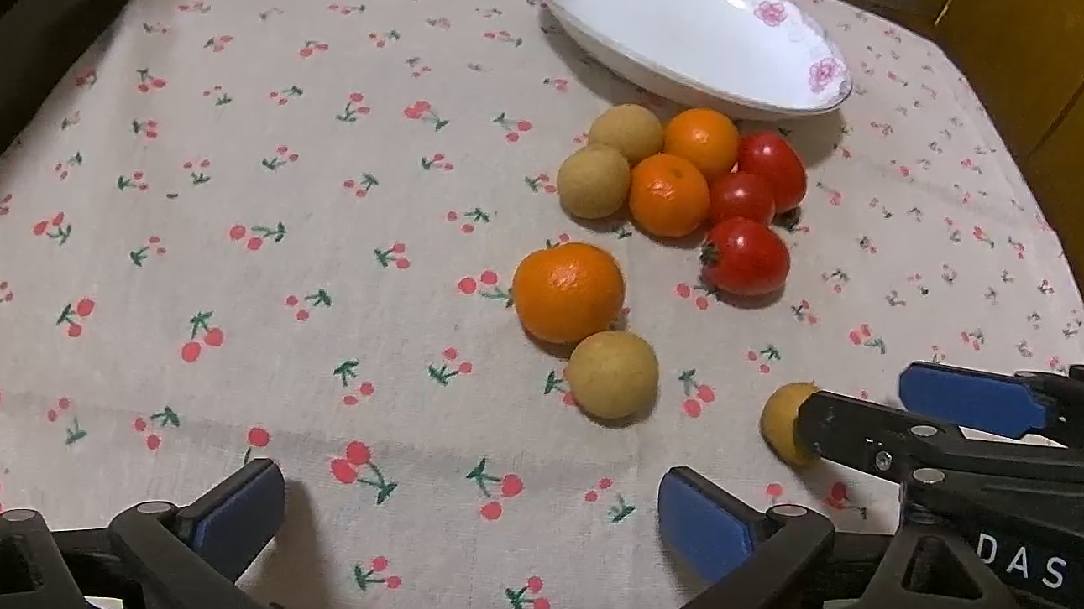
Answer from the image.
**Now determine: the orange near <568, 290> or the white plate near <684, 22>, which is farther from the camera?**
The white plate

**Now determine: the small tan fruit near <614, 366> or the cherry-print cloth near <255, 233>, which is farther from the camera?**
The cherry-print cloth

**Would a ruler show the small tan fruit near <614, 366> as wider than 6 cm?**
No

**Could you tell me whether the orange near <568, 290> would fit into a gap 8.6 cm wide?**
Yes

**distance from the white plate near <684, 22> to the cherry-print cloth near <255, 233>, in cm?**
Approximately 28.3 cm

